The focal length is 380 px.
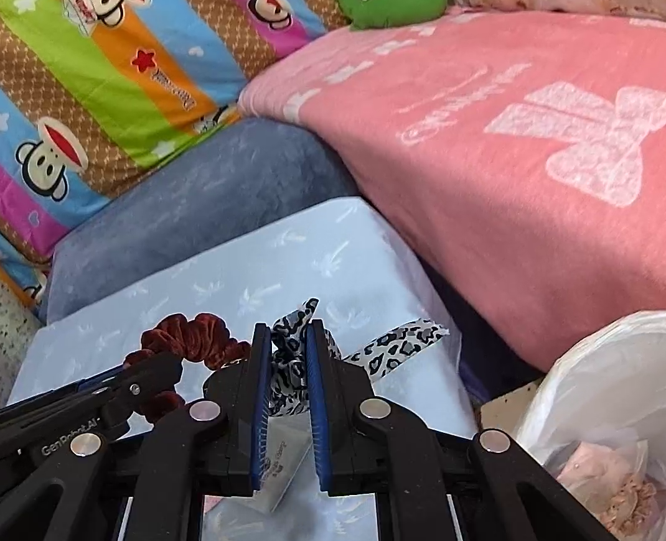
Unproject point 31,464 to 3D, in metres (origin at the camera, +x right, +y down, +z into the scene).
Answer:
(-0.090, 0.063, 0.080)

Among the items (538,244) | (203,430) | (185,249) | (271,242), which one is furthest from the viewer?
(185,249)

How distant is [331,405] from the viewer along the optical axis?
0.083 metres

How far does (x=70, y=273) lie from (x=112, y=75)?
502 mm

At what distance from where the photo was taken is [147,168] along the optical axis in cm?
95.0

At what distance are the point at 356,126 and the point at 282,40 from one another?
61.2 cm

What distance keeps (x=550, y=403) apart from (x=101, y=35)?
3.513 ft

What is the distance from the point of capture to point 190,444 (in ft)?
0.219

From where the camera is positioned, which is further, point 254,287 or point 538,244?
point 254,287

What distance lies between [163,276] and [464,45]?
2.394 ft

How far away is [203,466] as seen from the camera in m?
0.067

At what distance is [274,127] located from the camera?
2.805ft

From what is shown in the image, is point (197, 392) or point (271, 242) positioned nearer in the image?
point (197, 392)

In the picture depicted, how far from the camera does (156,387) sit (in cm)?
16.7

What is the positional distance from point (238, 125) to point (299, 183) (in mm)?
374

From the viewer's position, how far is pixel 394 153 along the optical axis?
0.508 m

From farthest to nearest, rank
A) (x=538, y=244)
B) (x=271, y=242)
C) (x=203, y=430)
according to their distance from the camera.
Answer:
(x=271, y=242)
(x=538, y=244)
(x=203, y=430)

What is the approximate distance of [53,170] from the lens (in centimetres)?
78.0

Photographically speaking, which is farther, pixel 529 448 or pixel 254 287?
pixel 254 287

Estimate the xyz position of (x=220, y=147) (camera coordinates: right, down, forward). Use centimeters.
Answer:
(-28.9, -31.9, 93.1)

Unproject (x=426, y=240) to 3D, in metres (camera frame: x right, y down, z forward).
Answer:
(0.142, -0.043, 0.573)

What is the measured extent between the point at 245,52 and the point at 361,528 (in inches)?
42.83

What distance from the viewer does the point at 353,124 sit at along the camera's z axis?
1.946 ft
